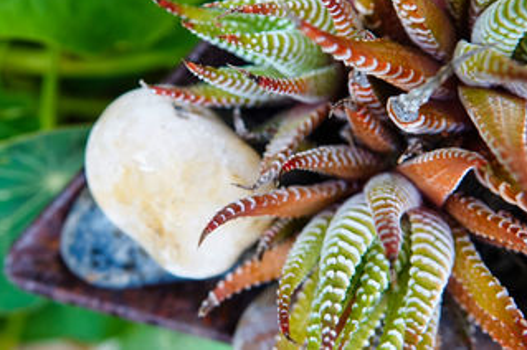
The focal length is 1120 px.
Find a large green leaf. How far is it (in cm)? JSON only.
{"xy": [7, 200], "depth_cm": 30.4}
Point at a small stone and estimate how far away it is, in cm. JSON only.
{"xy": [172, 180], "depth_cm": 23.3}
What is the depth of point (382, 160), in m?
0.23
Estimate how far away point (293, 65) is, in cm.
22.5
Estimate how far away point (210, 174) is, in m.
0.23
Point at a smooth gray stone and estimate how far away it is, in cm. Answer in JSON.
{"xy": [106, 251], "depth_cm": 25.8}
